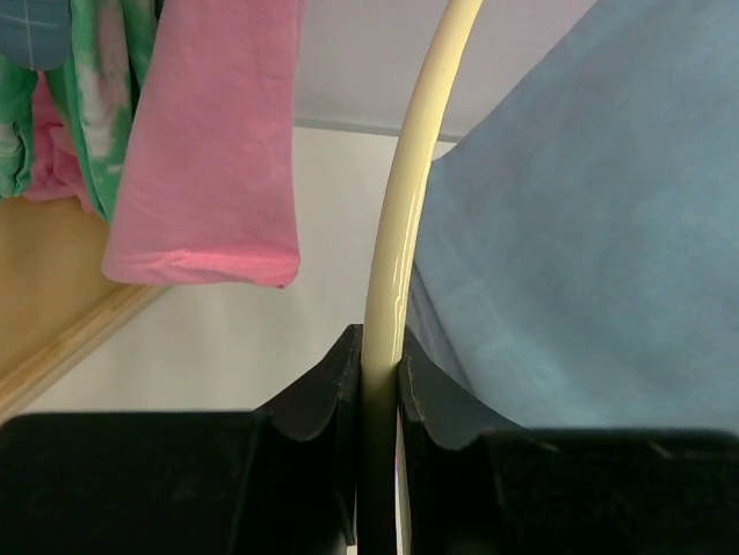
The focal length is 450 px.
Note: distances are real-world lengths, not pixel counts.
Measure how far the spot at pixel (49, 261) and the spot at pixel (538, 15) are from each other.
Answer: 72.6 cm
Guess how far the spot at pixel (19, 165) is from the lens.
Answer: Approximately 25.4 cm.
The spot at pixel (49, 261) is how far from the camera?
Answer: Somewhere near 44.9 cm.
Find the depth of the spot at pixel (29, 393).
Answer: Around 37.9 cm.
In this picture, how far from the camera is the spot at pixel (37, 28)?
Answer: It's roughly 17.4 cm from the lens.
